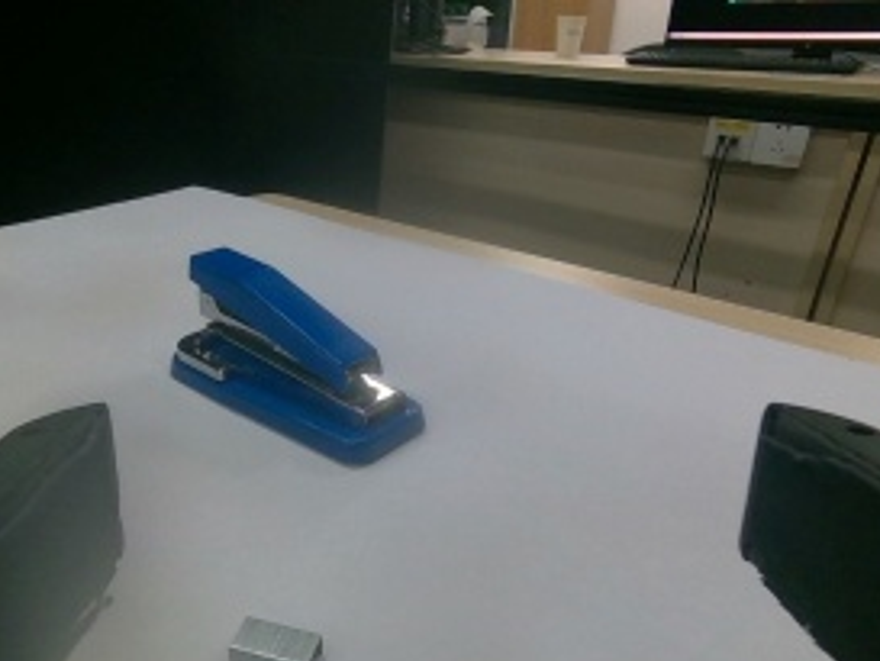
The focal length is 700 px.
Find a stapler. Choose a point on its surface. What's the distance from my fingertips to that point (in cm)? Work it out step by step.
Where the fingertips would meet: at (421, 427), depth ≈ 11.2 cm
Stapler: at (275, 359), depth ≈ 32.2 cm
Ahead = object depth - fingertip depth = 32.2 - 11.2 = 21.0 cm
Right of the fingertips ≈ -5.0 cm
Down from the fingertips ≈ -1.9 cm
Total distance = sqrt(ahead^2 + right^2 + down^2) = sqrt(21.0^2 + (-5.0)^2 + (-1.9)^2) = 21.7 cm
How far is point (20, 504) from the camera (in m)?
0.06
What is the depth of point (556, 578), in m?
0.23
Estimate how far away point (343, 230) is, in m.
0.59
